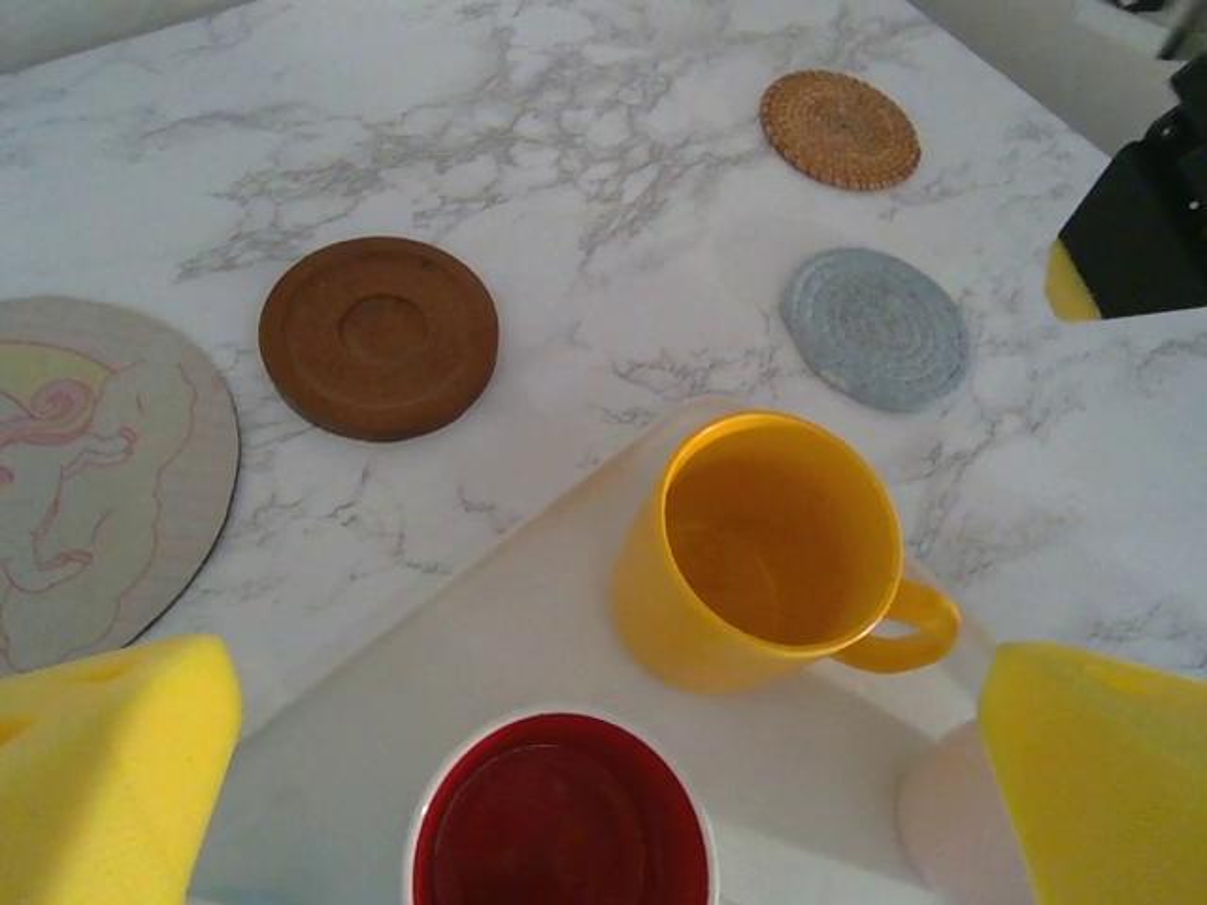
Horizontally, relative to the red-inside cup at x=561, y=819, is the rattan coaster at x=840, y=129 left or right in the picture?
right

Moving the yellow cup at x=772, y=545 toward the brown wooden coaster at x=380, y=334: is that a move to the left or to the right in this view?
left

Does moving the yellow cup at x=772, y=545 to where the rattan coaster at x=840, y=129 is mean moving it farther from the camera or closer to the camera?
farther

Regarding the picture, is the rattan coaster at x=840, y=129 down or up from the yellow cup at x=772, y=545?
up

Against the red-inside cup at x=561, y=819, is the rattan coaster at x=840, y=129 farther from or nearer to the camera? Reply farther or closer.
farther

